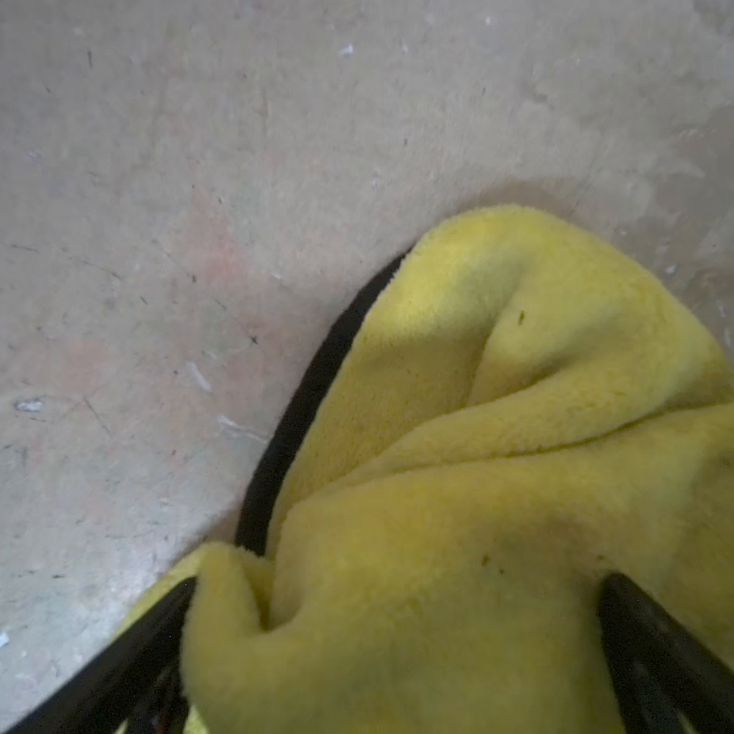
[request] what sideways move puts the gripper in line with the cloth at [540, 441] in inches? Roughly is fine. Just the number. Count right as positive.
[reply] +1
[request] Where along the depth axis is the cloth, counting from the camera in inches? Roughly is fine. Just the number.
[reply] 3
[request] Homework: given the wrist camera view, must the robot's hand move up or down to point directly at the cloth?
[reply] up
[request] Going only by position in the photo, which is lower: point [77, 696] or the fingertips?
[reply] point [77, 696]
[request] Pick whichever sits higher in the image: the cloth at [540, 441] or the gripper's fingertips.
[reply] the cloth at [540, 441]
